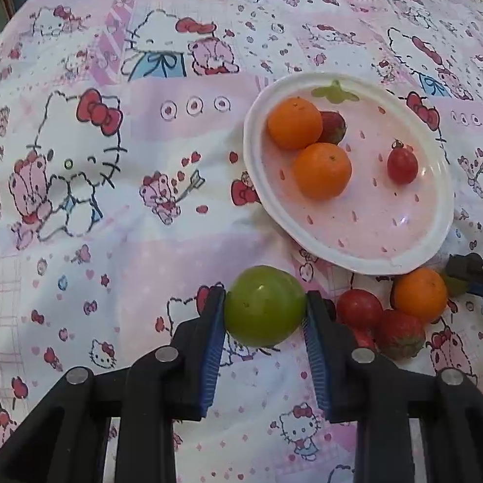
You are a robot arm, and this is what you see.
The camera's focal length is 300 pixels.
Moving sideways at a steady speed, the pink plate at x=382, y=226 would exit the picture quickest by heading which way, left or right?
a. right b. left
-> a
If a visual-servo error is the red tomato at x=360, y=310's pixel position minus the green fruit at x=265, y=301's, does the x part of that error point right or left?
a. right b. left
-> a
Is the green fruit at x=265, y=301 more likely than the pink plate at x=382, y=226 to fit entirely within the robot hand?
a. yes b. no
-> a
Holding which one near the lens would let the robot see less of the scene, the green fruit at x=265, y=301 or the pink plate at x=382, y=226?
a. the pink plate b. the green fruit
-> a
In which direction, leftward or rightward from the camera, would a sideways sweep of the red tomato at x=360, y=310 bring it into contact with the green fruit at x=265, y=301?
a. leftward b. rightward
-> a
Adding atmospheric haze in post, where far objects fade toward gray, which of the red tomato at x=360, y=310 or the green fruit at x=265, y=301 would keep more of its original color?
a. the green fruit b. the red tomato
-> a
